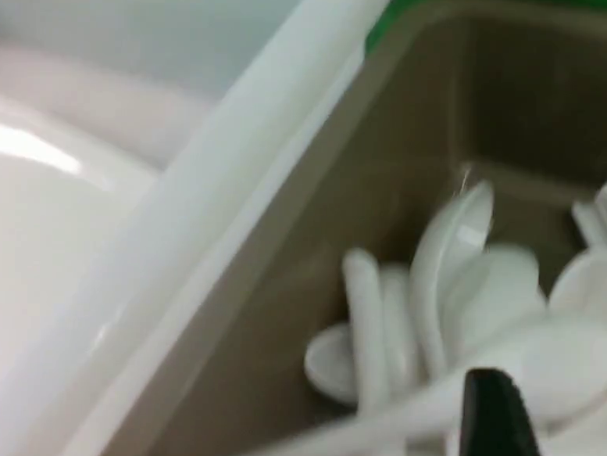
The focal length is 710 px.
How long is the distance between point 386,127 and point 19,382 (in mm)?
159

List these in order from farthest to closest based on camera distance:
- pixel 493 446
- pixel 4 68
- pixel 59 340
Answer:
pixel 4 68 > pixel 59 340 > pixel 493 446

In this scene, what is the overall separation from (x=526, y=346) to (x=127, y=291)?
124 millimetres

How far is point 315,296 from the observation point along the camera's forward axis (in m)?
0.270

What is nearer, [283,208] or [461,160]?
[283,208]

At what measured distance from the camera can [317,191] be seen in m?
0.246

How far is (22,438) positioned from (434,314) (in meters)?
0.144

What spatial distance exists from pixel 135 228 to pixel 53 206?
0.644ft

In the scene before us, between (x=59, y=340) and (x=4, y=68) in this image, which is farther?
(x=4, y=68)

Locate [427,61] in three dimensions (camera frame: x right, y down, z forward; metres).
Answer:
(0.050, -0.068, 0.286)

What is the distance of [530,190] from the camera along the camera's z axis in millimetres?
318

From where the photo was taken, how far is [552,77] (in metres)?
0.283

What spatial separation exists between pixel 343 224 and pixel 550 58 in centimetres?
10.7

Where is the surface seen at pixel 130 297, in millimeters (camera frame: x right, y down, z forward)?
(-43, 17, 181)

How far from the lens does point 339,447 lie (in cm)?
22.9

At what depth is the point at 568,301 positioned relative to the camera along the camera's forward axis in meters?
0.239

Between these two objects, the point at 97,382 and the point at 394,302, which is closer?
the point at 97,382

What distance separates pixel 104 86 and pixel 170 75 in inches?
1.95

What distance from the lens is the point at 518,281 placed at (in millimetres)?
250

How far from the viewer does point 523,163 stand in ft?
1.051

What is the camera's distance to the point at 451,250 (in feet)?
0.898

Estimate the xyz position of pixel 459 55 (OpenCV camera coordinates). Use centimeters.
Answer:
(6.6, -7.3, 29.4)

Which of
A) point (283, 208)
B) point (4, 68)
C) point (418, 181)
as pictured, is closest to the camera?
point (283, 208)
